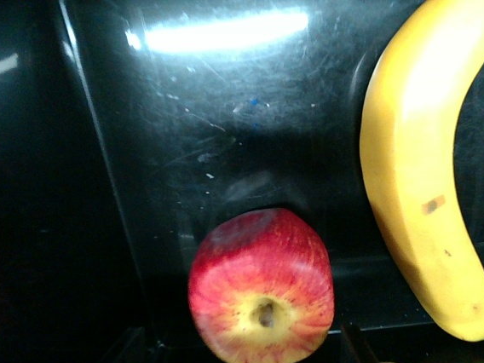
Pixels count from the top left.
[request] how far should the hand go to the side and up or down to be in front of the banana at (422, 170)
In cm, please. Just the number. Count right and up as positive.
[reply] [8.0, 8.0]
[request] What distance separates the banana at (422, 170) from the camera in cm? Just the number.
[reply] 14.7
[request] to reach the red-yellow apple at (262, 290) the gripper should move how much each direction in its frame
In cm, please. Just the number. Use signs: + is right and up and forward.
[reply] [0.9, 3.2, -2.7]
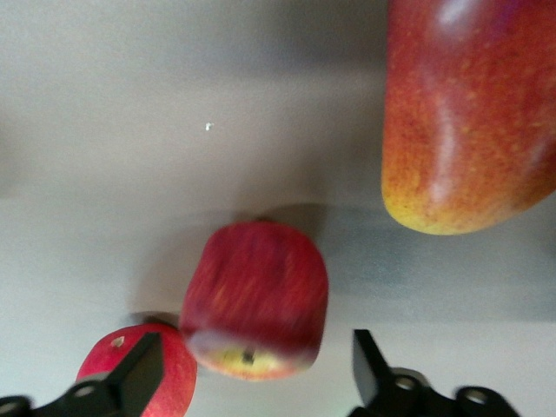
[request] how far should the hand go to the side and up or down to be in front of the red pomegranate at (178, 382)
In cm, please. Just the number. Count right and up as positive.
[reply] [-5.8, -5.6]
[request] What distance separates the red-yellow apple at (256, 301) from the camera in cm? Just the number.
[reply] 12.4
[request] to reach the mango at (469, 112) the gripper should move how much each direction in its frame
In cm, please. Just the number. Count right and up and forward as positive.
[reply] [5.6, 9.3, -7.7]
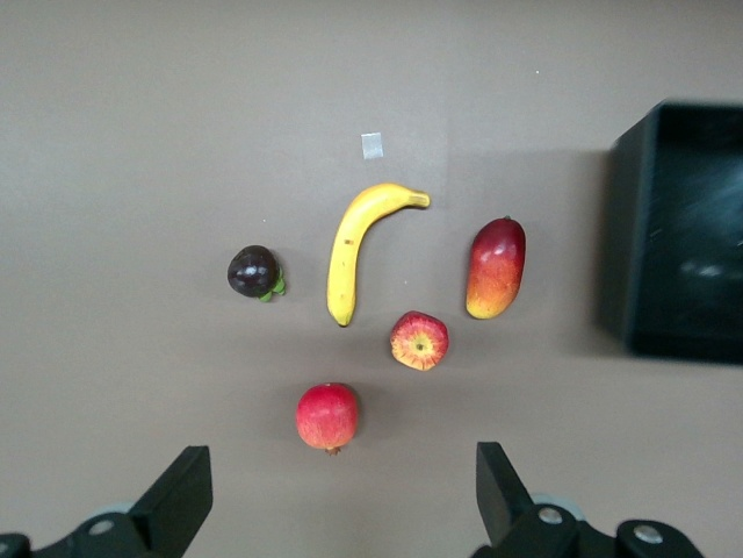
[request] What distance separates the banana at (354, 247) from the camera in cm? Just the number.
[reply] 53.2
